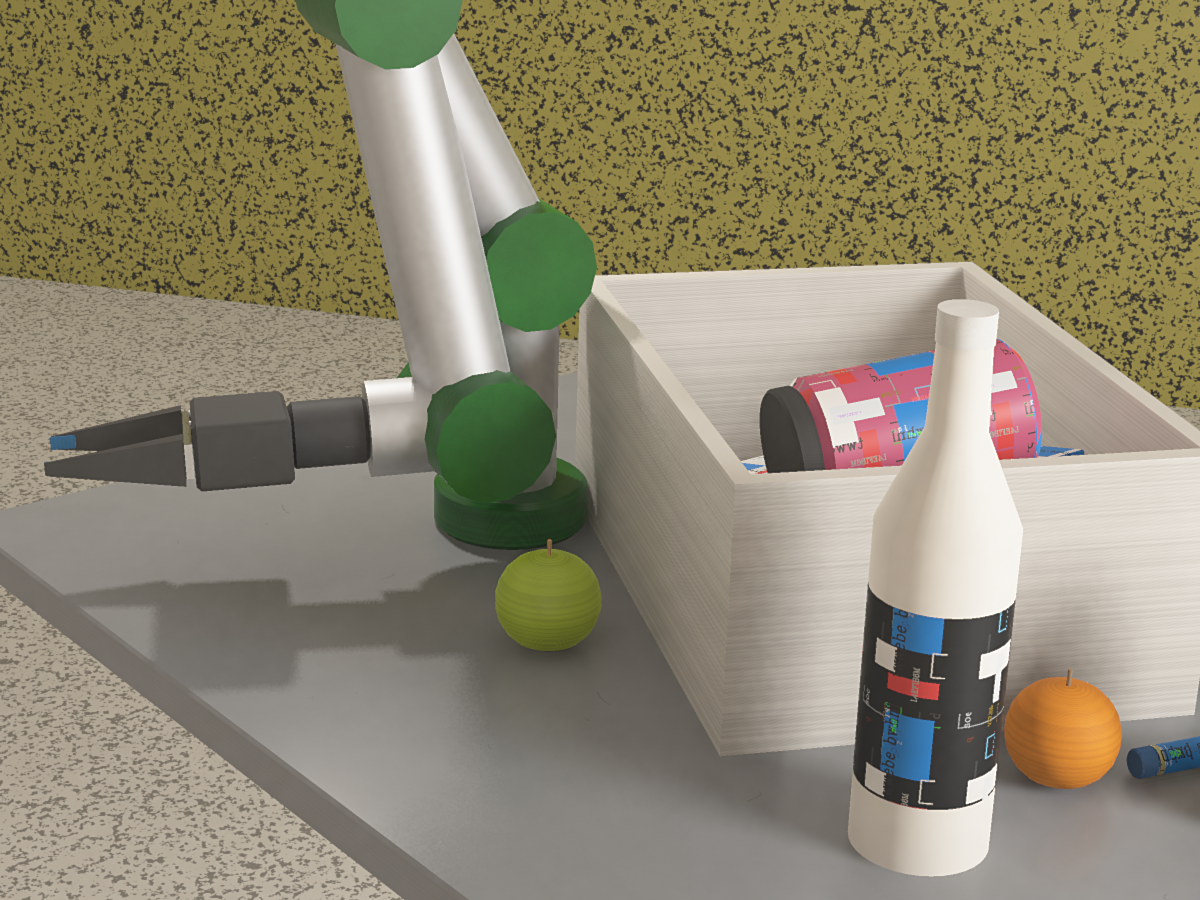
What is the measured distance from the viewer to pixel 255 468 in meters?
1.382

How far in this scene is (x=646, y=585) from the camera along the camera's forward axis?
55.44 inches

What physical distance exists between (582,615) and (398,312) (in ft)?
0.797

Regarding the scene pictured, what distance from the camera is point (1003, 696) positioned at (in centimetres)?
112.7

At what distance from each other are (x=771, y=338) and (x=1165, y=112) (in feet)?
7.701

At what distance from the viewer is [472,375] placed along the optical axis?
4.639 ft

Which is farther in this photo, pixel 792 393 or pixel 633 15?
pixel 633 15

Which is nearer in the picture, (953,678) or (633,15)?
(953,678)

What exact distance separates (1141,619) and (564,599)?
0.348m

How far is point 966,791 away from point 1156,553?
23.0 cm

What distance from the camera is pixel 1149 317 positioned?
3.853m

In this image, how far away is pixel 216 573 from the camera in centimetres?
146.8

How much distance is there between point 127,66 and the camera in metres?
4.197

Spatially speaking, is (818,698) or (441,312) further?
(441,312)

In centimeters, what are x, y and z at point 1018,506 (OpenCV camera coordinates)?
(23.9, 3.2, 123.8)

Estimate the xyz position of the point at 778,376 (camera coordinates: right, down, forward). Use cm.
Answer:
(13.2, -5.4, 160.4)

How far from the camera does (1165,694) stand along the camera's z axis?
1309mm
